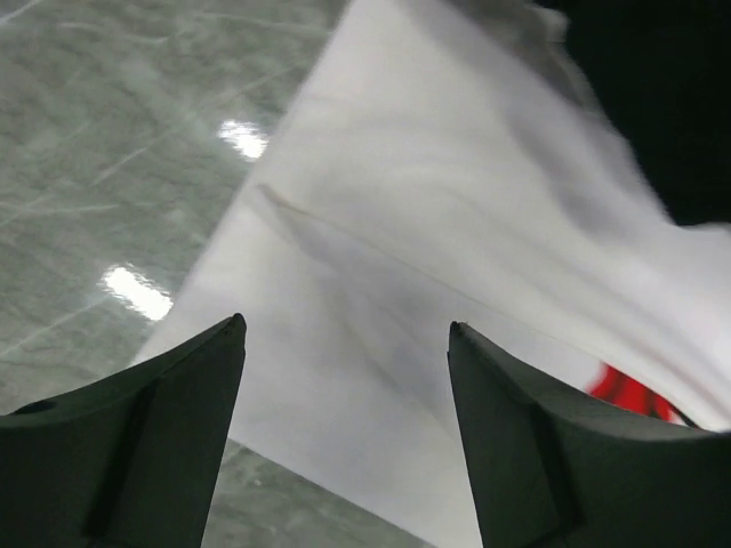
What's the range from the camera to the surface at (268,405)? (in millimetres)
238 millimetres
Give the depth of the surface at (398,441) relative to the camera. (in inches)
9.9 inches
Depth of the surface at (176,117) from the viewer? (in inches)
8.4 inches
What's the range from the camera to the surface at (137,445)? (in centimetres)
8.1 centimetres
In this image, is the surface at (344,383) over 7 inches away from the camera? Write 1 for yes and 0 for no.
1
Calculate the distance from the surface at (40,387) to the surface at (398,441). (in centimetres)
18.7 centimetres
